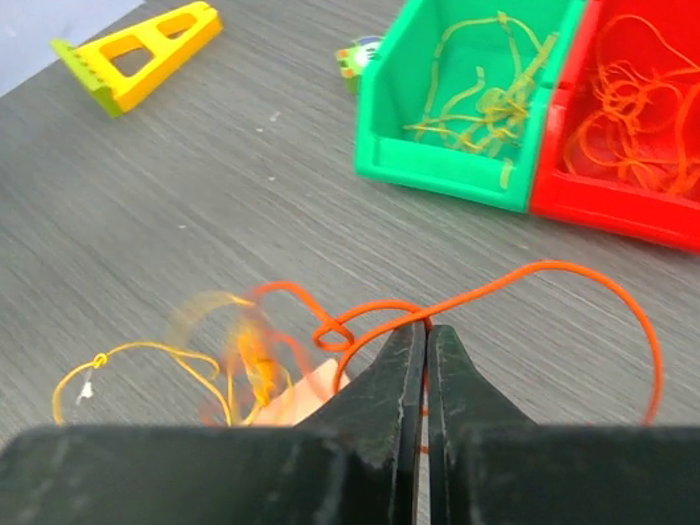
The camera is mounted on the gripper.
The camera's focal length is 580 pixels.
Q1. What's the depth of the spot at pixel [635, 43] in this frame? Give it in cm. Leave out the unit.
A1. 39

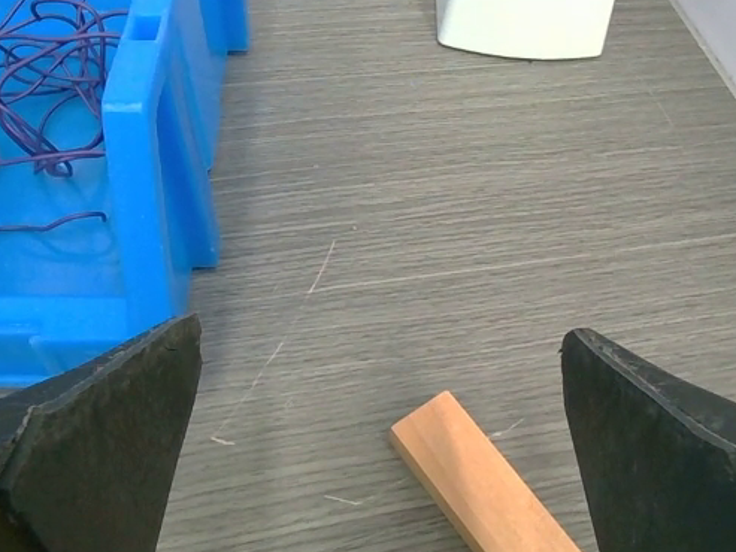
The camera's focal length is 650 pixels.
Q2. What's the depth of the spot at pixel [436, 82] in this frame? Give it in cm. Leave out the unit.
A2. 34

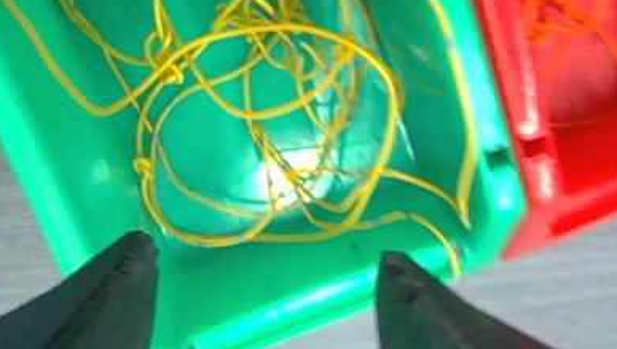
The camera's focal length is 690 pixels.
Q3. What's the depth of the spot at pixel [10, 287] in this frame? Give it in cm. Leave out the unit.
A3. 26

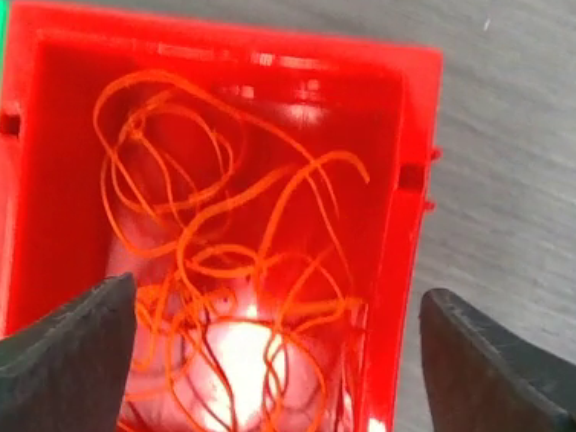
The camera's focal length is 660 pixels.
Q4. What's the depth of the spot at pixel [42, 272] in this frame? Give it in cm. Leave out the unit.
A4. 20

